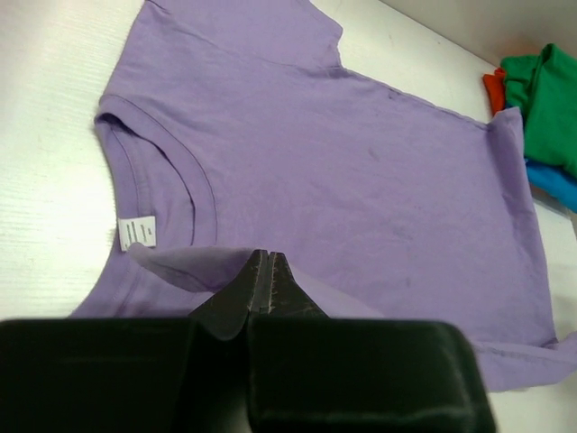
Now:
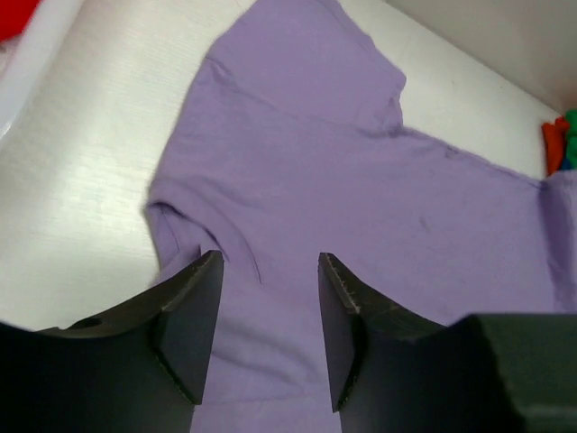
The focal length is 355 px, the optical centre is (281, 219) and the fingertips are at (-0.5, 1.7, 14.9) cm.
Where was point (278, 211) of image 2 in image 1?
[225, 134]
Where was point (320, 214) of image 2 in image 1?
[268, 140]
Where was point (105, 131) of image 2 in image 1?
[52, 58]
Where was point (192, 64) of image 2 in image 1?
[132, 6]
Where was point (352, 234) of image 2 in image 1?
[301, 159]
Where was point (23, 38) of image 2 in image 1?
out of view
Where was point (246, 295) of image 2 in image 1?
[199, 205]
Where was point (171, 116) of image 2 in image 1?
[115, 48]
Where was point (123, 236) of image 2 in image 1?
[75, 147]
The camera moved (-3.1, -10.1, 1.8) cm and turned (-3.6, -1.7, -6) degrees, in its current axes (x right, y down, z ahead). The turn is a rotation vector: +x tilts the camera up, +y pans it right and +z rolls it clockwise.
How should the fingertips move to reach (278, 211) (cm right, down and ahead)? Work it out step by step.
Same point in image 1: (225, 134)
Lens distortion: small
Corrected for the turn = (225, 134) rotated by (3.6, 1.7, 6) degrees = (245, 105)
Parallax in y = 105 − 211 = -106 px
Pixels from centre = 105 − 219 = -114 px
Depth = (focal length × move down − pixels from centre × move ahead) ÷ parallax = (355 × (-10.1) − (-114) × 1.8) ÷ (-106) = (-3585.5 − (-205.2)) ÷ (-106) = -3380.3 ÷ (-106) = 31.9 cm
Right of the camera = (x − centre x) × depth ÷ focal length = (278 − 281) × 31.9 ÷ 355 = -0.3 cm
Down from the camera = (y − centre y) × depth ÷ focal length = (211 − 219) × 31.9 ÷ 355 = -0.7 cm
From the fingertips = (right, down, depth) − fingertips = (-0.3, -0.7, 31.9) − (-0.5, 1.7, 14.9) = (0.2, -2.4, 17.0) cm
If I closed now, would that point be between the fingertips? no
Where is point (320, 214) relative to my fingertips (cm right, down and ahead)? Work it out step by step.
Same point in image 1: (268, 140)
Lens distortion: small
Corrected for the turn = (268, 140) rotated by (3.6, 1.7, 6) degrees = (288, 116)
Parallax in y = 116 − 214 = -98 px
Pixels from centre = 116 − 219 = -103 px
Depth = (focal length × move down − pixels from centre × move ahead) ÷ parallax = (355 × (-10.1) − (-103) × 1.8) ÷ (-98) = (-3585.5 − (-185.4)) ÷ (-98) = -3400.1 ÷ (-98) = 34.7 cm
Right of the camera = (x − centre x) × depth ÷ focal length = (320 − 281) × 34.7 ÷ 355 = 3.8 cm
Down from the camera = (y − centre y) × depth ÷ focal length = (214 − 219) × 34.7 ÷ 355 = -0.5 cm
From the fingertips = (right, down, depth) − fingertips = (3.8, -0.5, 34.7) − (-0.5, 1.7, 14.9) = (4.3, -2.2, 19.8) cm
If I closed now, would that point be between the fingertips? no
